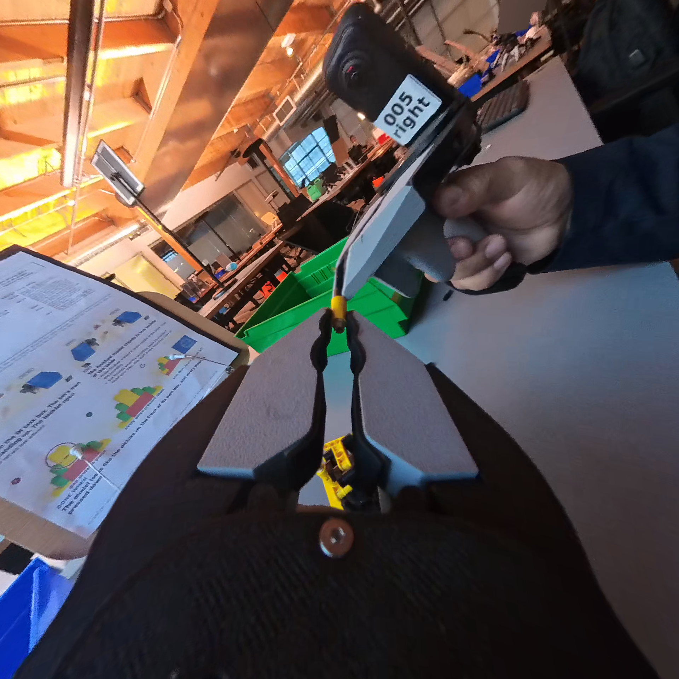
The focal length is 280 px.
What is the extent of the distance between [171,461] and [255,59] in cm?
537.3

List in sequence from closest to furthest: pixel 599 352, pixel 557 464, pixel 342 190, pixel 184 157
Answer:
pixel 557 464 → pixel 599 352 → pixel 342 190 → pixel 184 157

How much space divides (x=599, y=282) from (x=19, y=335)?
69.0 cm

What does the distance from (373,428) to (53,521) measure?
425 mm

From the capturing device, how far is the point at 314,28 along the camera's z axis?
16.400ft

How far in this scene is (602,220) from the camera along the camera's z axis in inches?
8.15

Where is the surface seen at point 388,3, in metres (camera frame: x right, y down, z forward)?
(0.736, -5.007, 4.248)

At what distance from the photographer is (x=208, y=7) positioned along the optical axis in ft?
10.12

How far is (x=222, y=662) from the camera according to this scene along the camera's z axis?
0.04 m

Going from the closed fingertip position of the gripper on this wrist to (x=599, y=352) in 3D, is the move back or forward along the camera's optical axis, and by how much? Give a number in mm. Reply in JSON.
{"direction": "forward", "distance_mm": 48}

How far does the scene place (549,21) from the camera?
1889 millimetres

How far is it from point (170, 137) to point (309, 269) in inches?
227.28

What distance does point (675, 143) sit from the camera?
19.2 cm

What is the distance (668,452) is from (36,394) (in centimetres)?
59.2

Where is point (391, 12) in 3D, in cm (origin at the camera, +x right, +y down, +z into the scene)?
(76.6, -479.8, 418.5)

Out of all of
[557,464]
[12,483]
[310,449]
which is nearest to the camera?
[310,449]

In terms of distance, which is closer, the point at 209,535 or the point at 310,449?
the point at 209,535

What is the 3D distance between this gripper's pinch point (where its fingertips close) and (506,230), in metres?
0.15

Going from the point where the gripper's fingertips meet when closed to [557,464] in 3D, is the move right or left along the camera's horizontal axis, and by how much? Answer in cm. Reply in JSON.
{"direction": "right", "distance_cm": 12.9}

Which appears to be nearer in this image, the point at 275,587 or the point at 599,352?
the point at 275,587

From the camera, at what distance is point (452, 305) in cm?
34.7

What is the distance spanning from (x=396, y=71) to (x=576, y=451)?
0.26 metres

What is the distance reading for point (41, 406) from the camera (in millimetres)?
356

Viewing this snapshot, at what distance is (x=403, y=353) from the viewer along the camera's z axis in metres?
0.10

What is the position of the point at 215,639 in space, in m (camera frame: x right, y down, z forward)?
(-0.017, 0.042, 0.040)

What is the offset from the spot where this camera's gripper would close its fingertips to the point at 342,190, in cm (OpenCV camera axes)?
(3.9, -172.2, 315.9)

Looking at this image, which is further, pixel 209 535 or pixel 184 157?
pixel 184 157
